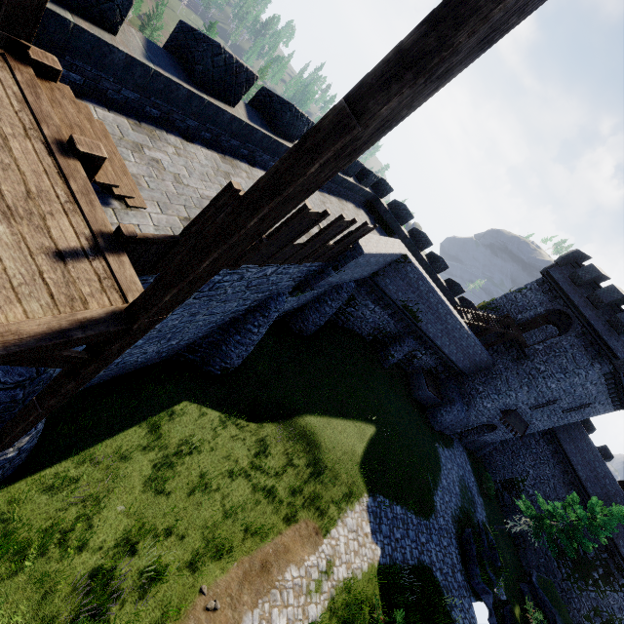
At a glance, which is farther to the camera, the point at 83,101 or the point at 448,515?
the point at 448,515

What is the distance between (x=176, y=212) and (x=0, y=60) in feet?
9.07

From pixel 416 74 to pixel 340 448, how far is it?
17.0 metres

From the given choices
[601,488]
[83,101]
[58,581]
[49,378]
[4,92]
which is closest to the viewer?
[4,92]

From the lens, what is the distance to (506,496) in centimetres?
3391

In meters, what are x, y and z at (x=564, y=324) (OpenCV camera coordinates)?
(21.65, 1.05, 26.80)

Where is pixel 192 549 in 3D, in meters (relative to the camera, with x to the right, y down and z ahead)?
(-3.63, 7.22, 9.49)

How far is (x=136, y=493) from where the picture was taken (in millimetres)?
9516

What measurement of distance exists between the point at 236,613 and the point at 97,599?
3714 millimetres

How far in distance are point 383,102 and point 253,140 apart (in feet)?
26.7

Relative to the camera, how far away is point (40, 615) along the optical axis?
6.61 meters

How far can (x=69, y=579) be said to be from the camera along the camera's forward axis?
7242 millimetres

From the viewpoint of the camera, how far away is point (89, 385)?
1077 centimetres

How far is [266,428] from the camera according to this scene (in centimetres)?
1506

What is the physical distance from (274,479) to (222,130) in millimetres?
12515

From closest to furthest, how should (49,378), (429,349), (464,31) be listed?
(464,31), (49,378), (429,349)

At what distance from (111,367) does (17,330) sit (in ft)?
27.6

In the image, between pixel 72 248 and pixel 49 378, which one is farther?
pixel 49 378

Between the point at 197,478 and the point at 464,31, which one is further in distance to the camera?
the point at 197,478

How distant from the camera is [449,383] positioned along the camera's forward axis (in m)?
29.4

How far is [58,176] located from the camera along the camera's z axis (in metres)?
3.66

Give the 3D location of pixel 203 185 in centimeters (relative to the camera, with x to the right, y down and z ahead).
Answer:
(-249, -289, 714)

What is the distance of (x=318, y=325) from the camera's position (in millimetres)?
21094
